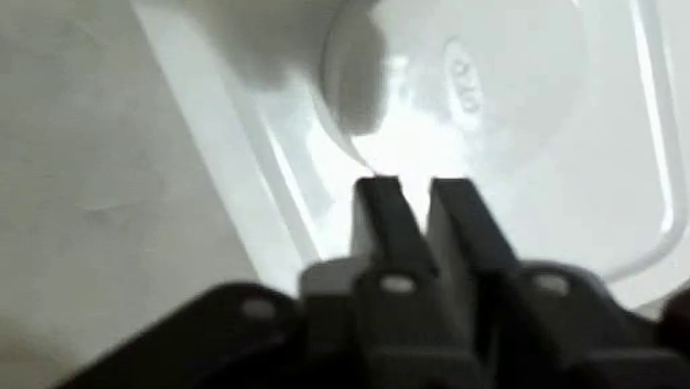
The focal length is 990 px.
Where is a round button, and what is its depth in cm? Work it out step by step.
Location: (453, 69)
Edge pixels: (324, 56), (585, 61)
Span in pixels = sqrt((585 - 324)^2 + (61 - 56)^2) = 261 px
Actual span: about 5.3 cm
Distance from the camera = focal length * actual span / span in pixels = 990 * 5.3 / 261 = 20.1 cm
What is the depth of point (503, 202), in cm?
21.9
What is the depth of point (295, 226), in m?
0.216
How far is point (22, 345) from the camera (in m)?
0.414
